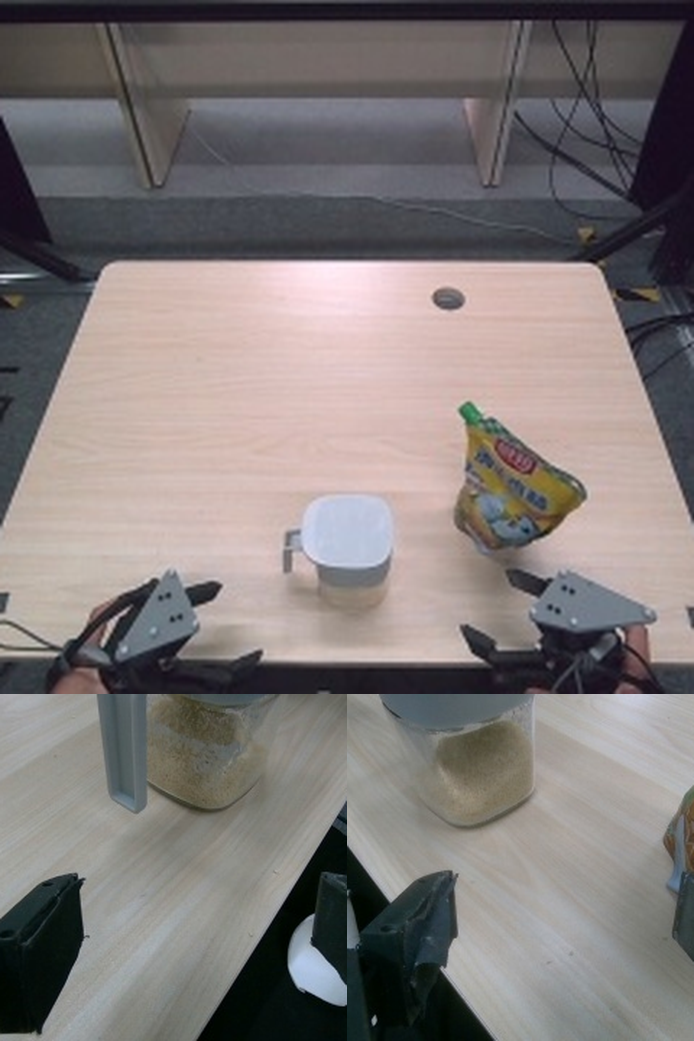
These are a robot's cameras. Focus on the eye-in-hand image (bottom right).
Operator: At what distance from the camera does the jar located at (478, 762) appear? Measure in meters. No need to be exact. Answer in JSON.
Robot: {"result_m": 0.17}
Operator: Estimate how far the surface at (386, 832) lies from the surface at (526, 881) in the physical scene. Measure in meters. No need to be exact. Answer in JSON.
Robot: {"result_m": 0.10}
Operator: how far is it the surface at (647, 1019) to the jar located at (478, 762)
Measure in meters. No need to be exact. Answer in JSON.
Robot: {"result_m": 0.15}
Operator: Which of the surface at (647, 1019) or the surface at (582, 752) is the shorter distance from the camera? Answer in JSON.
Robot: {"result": "surface at (647, 1019)"}
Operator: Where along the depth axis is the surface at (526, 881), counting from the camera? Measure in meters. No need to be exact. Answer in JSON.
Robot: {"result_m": 0.18}
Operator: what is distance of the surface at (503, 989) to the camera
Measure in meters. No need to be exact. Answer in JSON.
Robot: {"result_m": 0.14}
